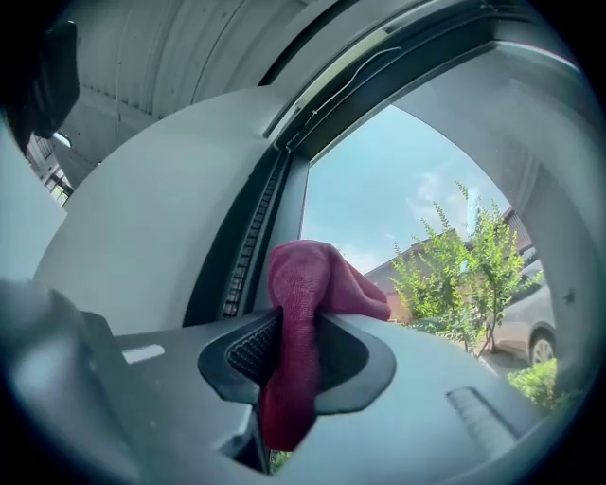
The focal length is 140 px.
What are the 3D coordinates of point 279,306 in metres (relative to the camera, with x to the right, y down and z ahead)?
(-0.017, 0.049, 0.099)

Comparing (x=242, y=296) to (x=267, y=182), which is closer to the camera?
(x=242, y=296)

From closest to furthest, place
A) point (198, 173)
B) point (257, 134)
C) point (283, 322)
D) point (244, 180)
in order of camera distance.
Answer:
1. point (283, 322)
2. point (198, 173)
3. point (244, 180)
4. point (257, 134)

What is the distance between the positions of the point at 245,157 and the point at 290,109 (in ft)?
0.563

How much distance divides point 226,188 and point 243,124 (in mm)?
263

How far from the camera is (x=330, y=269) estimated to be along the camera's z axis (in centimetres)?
10.6

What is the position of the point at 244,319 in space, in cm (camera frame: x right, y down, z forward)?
(-3.4, 4.7, 7.4)

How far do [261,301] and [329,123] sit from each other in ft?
1.237

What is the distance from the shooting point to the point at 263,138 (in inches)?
14.32

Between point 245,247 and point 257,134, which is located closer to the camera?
point 245,247

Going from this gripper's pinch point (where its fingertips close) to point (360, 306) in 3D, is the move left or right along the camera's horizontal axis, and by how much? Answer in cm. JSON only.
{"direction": "right", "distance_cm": 5.0}

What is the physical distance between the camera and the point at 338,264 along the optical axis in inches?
4.18

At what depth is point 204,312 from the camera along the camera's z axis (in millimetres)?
136

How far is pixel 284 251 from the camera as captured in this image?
0.114 metres

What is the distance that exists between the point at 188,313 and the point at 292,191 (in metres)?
0.264

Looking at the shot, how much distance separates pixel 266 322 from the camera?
0.254ft

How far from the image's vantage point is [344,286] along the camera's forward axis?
0.100m

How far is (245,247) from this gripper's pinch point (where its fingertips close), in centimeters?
10.8

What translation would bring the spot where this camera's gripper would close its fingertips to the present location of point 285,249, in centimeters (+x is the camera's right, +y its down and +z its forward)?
(-0.7, -4.5, 0.8)

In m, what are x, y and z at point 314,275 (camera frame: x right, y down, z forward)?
(0.009, 0.025, 0.101)

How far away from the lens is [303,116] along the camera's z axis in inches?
10.72

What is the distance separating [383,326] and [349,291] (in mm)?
38

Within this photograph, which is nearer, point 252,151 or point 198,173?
point 198,173

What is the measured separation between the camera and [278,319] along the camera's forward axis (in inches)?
3.52

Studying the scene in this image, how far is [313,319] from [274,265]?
0.169 ft

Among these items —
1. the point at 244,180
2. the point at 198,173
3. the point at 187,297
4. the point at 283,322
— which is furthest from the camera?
the point at 244,180

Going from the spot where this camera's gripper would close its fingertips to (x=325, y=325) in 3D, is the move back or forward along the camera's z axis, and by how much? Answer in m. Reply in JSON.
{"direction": "back", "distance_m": 0.025}
